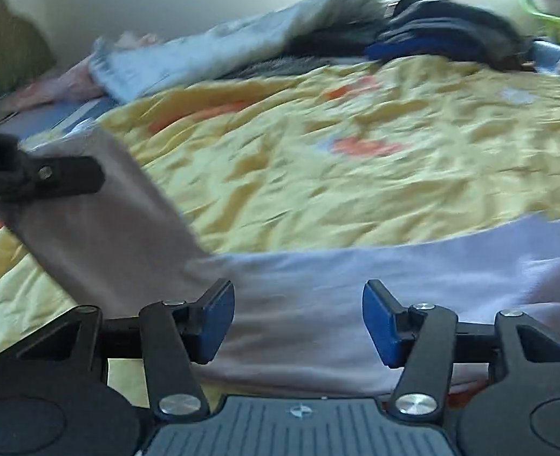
### Roughly how far is point (356,190) from point (387,37) in the actual scene, in cm?
Estimated: 59.2 centimetres.

### Between point (387,37) and point (428,132), what's closest to the camera?
Point (428,132), it seems.

### More than 90 centimetres between the camera and point (356,190)?
no

### Judging by depth only, is point (508,219) nearer to the viewer than point (390,105)?
yes

### How far do you reckon point (499,212) is from point (70,400), in cm?
Just about 32.4 centimetres.

### What depth would a depth sensor at the camera report for point (70,400), in cm?
Depth: 5.6 centimetres.

### what is distance between point (428,132) and point (390,105)
Give it in cm.
My estimate is 8.1 centimetres.

